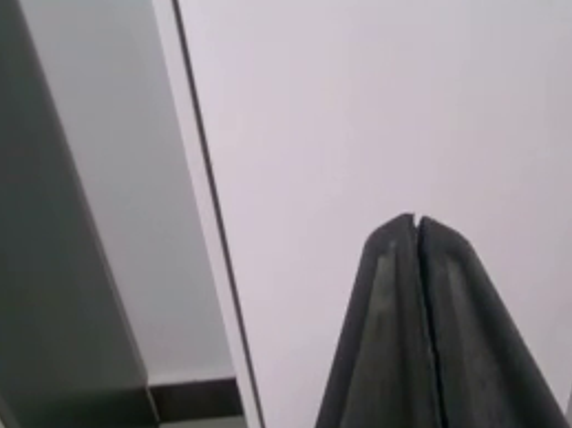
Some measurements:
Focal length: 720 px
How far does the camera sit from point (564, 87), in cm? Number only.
38.0
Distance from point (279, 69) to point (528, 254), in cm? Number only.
19.9
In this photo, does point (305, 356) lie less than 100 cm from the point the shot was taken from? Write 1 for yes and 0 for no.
1
